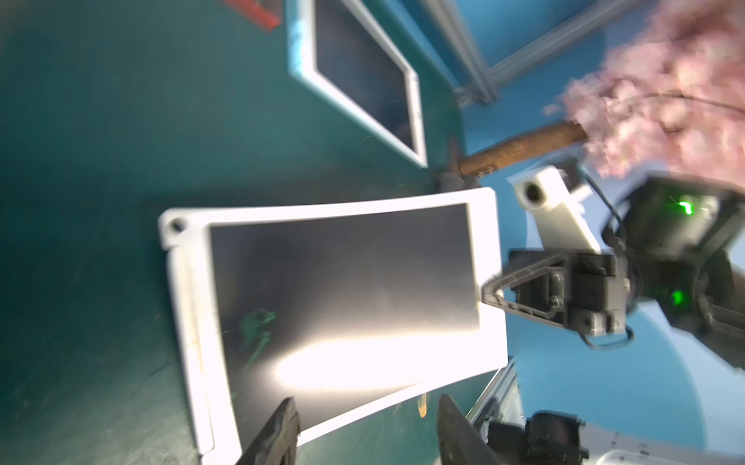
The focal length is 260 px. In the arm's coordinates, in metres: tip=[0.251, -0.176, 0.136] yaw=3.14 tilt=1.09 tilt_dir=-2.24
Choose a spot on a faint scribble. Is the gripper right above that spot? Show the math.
Faint scribble: at (257, 336)
Spot straight below the gripper: (229, 374)
Offset right in the image ≈ 0.012 m
Offset up in the image ≈ 0.022 m
Image right, in the arm's axes = (cos(yaw), sin(yaw)) = (cos(3.14), sin(3.14)) = (-1.000, 0.002)
Image up, in the arm's axes = (-sin(yaw), cos(yaw)) = (-0.002, -1.000)
Move = offset right × image right + offset up × image up = 0.012 × (-1.000, 0.002) + 0.022 × (-0.002, -1.000) = (-0.012, -0.022) m
Target = tip + move = (0.251, -0.176) + (-0.012, -0.022) = (0.239, -0.198) m
Distance to move = √((-0.012)² + (-0.022)²) = 0.025 m
Lined up (within 0.02 m)? 0.025 ≥ 0.02, so no
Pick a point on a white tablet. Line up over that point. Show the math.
White tablet: at (330, 309)
Spot straight below the gripper: (229, 374)
Offset right in the image ≈ 0.054 m
Offset up in the image ≈ 0.040 m
Image right, in the arm's axes = (cos(yaw), sin(yaw)) = (cos(3.14), sin(3.14)) = (-1.000, 0.002)
Image up, in the arm's axes = (-sin(yaw), cos(yaw)) = (-0.002, -1.000)
Move = offset right × image right + offset up × image up = 0.054 × (-1.000, 0.002) + 0.040 × (-0.002, -1.000) = (-0.054, -0.040) m
Target = tip + move = (0.251, -0.176) + (-0.054, -0.040) = (0.197, -0.216) m
Distance to move = √((-0.054)² + (-0.040)²) = 0.067 m
Lined up before moving (within 0.02 m)? 0.067 ≥ 0.02, so no
